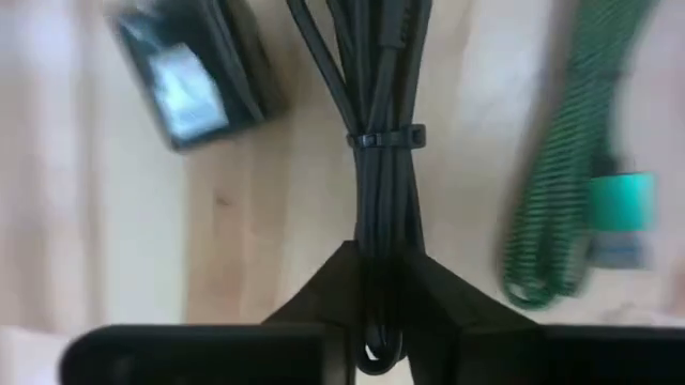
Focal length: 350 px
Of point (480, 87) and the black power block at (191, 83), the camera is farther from point (480, 87).
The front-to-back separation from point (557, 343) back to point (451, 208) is 0.087 m.
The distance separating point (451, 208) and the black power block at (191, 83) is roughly 0.090 m.
